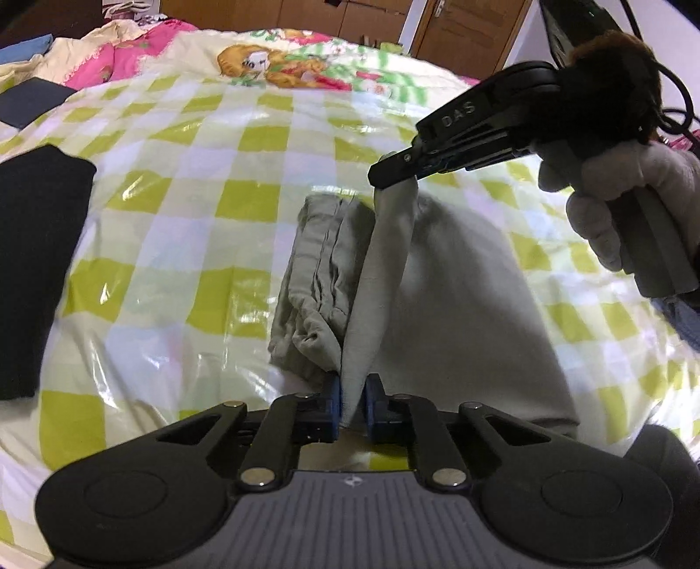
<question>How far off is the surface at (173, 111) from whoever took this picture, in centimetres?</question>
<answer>34.5 cm</answer>
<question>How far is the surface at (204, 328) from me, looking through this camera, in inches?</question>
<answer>7.6 in</answer>
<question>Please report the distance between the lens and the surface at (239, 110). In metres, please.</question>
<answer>0.360 m</answer>
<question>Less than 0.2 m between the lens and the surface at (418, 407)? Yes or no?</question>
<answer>yes</answer>
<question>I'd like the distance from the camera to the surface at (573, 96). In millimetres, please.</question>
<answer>99 mm</answer>
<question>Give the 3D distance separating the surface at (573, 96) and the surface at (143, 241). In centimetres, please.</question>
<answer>29.9 cm</answer>
